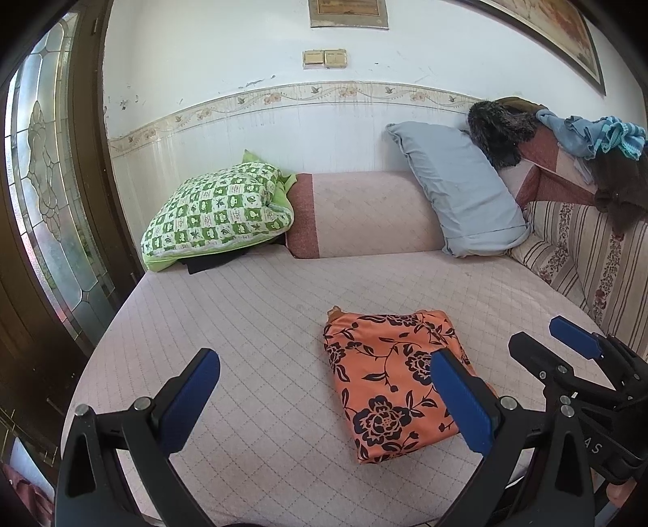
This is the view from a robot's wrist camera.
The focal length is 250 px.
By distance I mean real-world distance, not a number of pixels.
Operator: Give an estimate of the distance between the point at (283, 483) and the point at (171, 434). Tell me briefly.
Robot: Around 0.285 metres, point to point.
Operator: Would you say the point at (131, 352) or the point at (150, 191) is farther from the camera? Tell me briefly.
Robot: I'd go with the point at (150, 191).
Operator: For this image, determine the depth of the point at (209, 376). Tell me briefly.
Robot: Somewhere near 0.097 metres.
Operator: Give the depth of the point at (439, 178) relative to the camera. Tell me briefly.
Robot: I'd estimate 0.670 metres.
